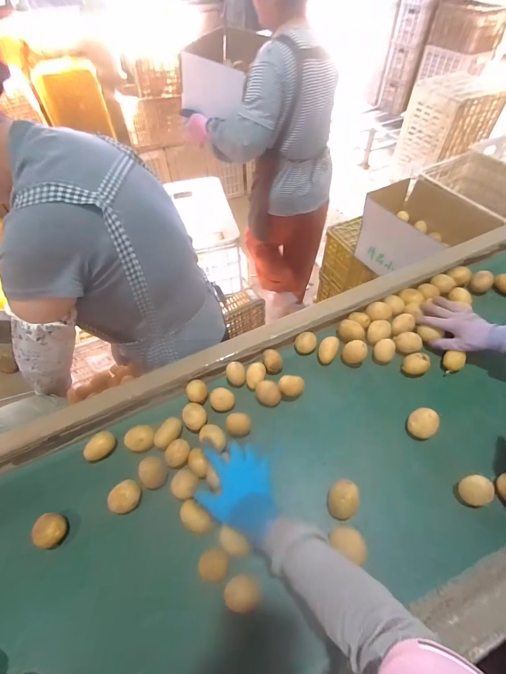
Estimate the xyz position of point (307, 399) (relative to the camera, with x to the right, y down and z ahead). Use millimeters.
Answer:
(113, 131, 665)

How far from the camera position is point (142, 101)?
2.15 meters

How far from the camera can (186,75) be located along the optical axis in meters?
1.15

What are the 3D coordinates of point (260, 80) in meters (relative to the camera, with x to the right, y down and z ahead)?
(0.025, -0.821, 1.023)

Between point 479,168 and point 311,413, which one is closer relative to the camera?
point 311,413

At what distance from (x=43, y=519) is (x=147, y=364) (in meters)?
0.35

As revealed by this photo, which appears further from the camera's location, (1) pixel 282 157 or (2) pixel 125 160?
(1) pixel 282 157

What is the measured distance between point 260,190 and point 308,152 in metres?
0.23

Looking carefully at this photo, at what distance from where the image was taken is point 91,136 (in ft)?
1.90

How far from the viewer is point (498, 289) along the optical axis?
80.4 centimetres

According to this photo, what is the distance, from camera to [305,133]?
1194 millimetres

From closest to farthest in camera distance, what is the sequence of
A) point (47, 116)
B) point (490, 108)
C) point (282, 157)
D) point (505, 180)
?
point (282, 157) → point (505, 180) → point (490, 108) → point (47, 116)

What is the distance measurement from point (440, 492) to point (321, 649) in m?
0.30

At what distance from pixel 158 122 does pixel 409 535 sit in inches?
107.26

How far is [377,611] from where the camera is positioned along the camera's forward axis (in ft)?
1.08

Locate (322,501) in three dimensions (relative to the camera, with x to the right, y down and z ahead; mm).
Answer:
(123, 289, 562)

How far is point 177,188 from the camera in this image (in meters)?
1.49

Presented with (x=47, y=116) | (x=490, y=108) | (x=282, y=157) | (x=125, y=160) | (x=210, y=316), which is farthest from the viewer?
(x=47, y=116)

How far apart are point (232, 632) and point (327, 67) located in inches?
59.26

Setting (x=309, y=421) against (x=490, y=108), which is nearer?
(x=309, y=421)

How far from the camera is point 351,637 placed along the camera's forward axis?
0.33m

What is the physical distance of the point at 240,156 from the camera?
1.14m

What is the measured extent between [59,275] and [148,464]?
14.04 inches
